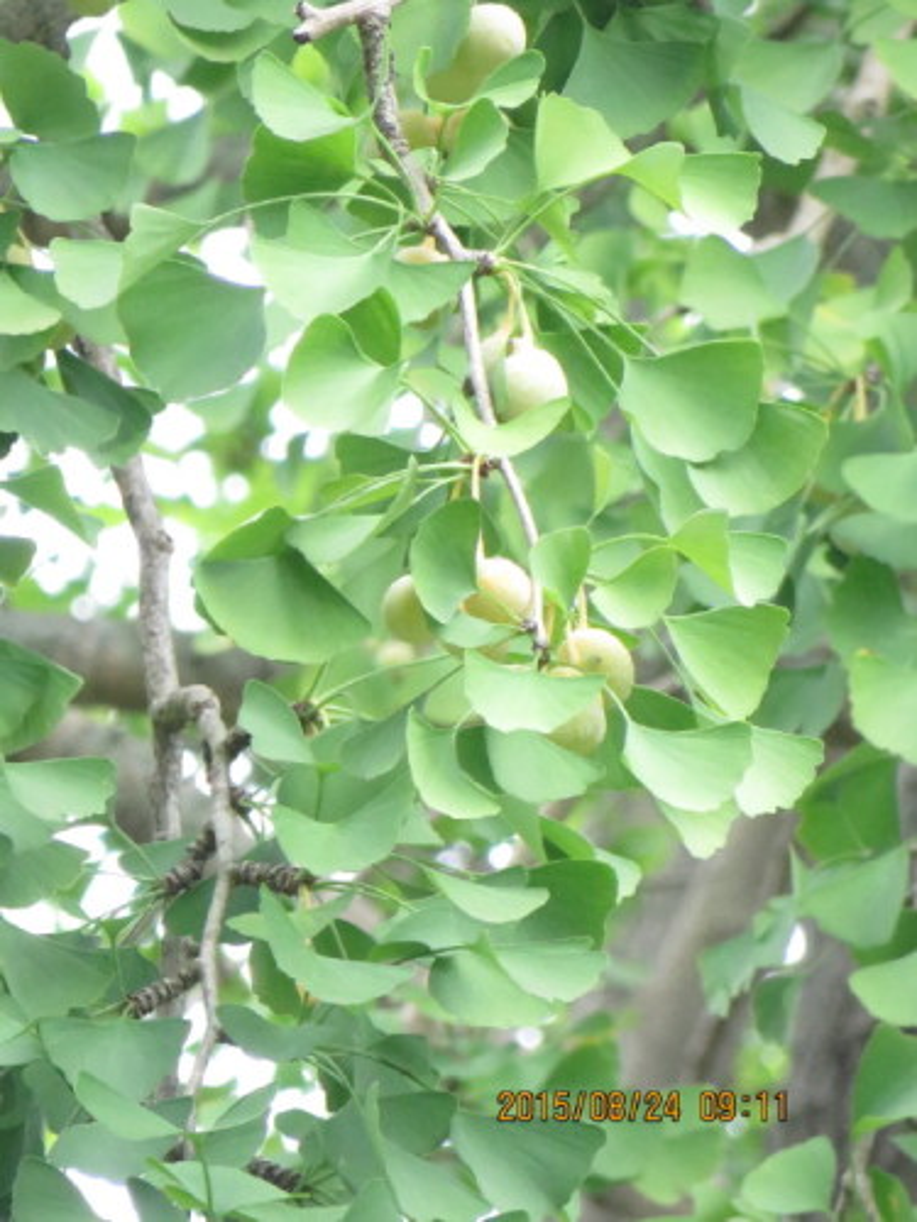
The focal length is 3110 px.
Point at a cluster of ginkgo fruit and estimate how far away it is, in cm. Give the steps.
Pixel: (514, 612)
Edge pixels: (387, 590), (627, 695)
Size in the image = sqrt((627 - 387)^2 + (695 - 590)^2) = 262 px
True size: about 8.4 cm
Distance = focal length * true size / size in the image = 3110 * 8.4 / 262 = 99.7 cm
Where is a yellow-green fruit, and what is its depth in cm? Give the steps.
Pixel: (580, 724)
Edge pixels: (570, 668), (585, 753)
Size in the image = sqrt((585 - 570)^2 + (753 - 668)^2) = 86 px
True size: about 2.7 cm
Distance = focal length * true size / size in the image = 3110 * 2.7 / 86 = 97.6 cm
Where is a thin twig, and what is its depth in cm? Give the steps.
Pixel: (446, 243)
Edge pixels: (358, 3), (544, 653)
Size in the image = sqrt((544 - 358)^2 + (653 - 3)^2) = 676 px
True size: about 22.6 cm
Distance = focal length * true size / size in the image = 3110 * 22.6 / 676 = 104.0 cm
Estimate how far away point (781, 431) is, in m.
1.05
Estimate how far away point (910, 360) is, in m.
1.48
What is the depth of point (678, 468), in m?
1.04
